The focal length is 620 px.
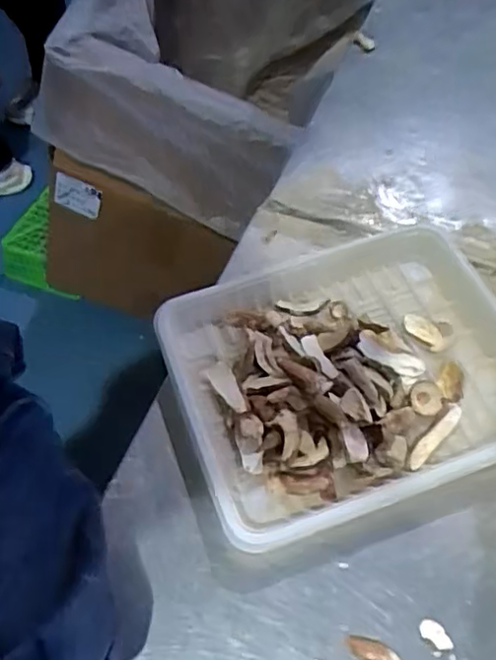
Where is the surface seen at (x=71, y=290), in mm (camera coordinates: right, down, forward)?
(-404, -92, 1406)

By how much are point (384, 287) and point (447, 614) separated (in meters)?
0.248

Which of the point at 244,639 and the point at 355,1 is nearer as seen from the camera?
the point at 244,639

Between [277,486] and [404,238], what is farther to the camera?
[404,238]

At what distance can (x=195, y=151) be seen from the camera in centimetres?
88.9

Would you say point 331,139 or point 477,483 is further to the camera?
point 331,139

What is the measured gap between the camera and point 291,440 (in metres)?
0.436

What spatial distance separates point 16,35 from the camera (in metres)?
1.827

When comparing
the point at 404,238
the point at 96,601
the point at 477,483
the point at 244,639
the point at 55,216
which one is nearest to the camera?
the point at 96,601

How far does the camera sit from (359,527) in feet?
1.450

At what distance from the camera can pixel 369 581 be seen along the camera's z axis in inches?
16.62

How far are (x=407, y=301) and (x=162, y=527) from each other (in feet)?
0.885

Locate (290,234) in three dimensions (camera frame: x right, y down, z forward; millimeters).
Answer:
(39, -88, 569)

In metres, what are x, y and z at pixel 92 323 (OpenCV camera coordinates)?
(-0.361, -0.015, 1.428)

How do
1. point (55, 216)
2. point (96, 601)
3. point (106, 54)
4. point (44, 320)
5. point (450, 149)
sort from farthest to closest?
point (44, 320) → point (55, 216) → point (106, 54) → point (450, 149) → point (96, 601)

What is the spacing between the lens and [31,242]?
1.406 meters

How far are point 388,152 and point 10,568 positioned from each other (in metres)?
0.472

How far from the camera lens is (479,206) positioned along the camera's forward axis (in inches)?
22.86

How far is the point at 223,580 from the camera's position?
0.428 m

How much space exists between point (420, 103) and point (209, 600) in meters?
0.503

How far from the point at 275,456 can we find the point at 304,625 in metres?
0.106

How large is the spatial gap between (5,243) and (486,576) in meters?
1.303

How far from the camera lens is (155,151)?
93.4cm
